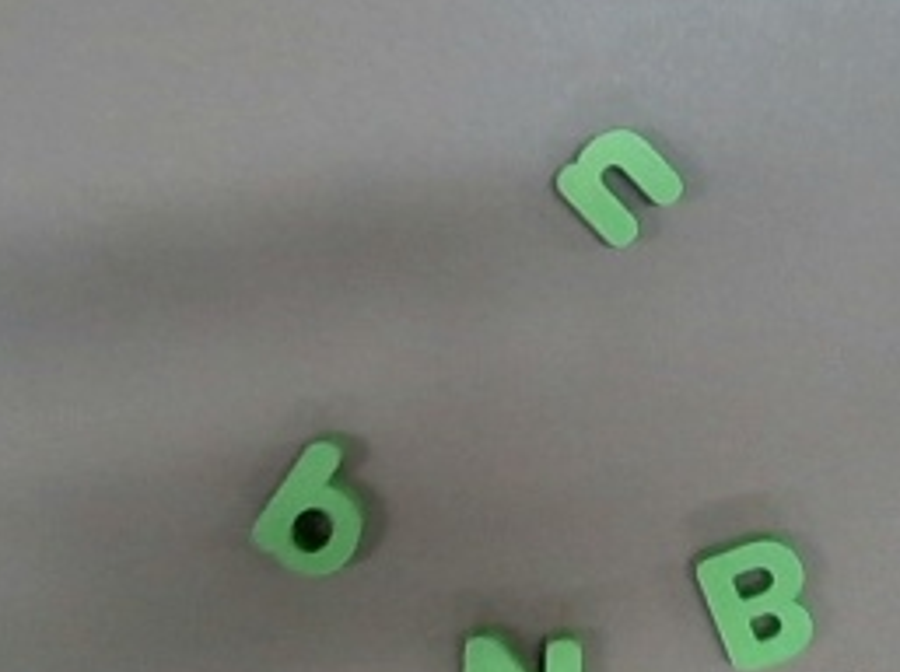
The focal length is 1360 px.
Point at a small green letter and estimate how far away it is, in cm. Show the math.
Pixel: (751, 582)
Edge pixels: (740, 545), (779, 661)
Apparent size = sqrt((779 - 740)**2 + (661 - 545)**2) = 122 px
Physical size ~ 3.1 cm
Distance from the camera = focal length * physical size / apparent size = 1360 * 3.1 / 122 = 34.6 cm
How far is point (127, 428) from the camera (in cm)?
34.3
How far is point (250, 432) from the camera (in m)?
0.342
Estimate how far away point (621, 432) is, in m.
0.336
